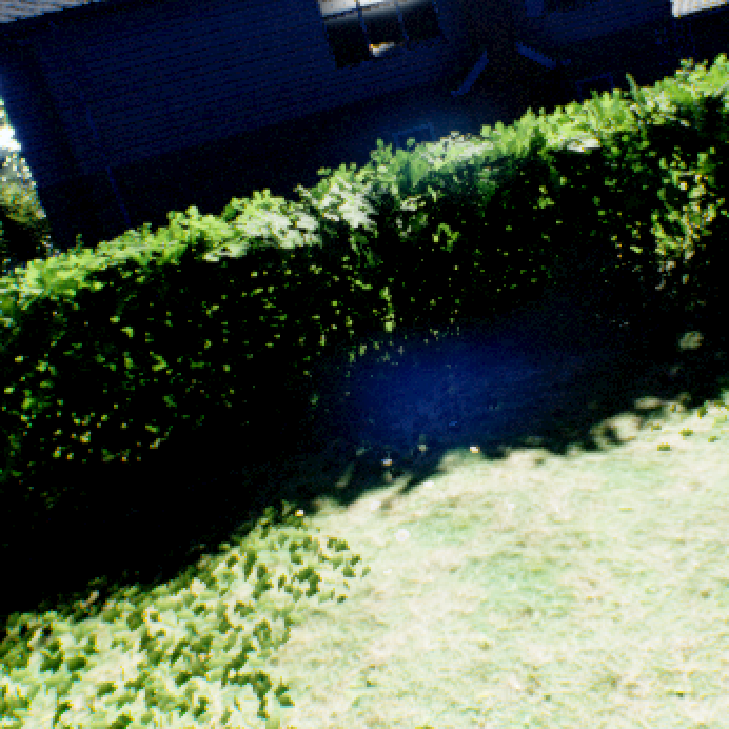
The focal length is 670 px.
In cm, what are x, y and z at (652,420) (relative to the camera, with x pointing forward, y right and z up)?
(565, 245, -45)

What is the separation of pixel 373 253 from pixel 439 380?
159 centimetres

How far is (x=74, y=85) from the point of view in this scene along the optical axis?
48.4ft

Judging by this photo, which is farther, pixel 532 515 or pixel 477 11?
pixel 477 11

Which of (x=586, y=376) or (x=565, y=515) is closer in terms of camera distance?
(x=565, y=515)

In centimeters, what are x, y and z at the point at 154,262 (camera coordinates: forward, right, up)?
(727, -218, 113)

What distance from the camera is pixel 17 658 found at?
5061 mm

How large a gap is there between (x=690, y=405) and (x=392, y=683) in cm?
351

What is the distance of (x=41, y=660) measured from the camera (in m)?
5.08

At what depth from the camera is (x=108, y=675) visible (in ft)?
15.3

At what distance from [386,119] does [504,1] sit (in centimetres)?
400

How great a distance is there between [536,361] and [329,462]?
95.1 inches

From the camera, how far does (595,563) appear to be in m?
4.13

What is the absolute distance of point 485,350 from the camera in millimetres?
7401

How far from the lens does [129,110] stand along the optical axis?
15.1 m

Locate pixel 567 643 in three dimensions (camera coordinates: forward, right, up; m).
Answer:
(3.67, 1.07, -1.40)

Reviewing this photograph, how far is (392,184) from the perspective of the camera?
704 centimetres

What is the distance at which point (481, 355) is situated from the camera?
291 inches

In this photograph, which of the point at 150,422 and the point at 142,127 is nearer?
the point at 150,422

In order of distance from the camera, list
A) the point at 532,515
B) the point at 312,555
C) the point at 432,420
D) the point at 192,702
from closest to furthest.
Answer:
the point at 192,702 < the point at 532,515 < the point at 312,555 < the point at 432,420

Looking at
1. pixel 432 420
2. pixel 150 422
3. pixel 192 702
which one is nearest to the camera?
pixel 192 702

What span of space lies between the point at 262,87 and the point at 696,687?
15.0 meters

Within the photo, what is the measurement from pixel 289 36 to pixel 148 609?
533 inches
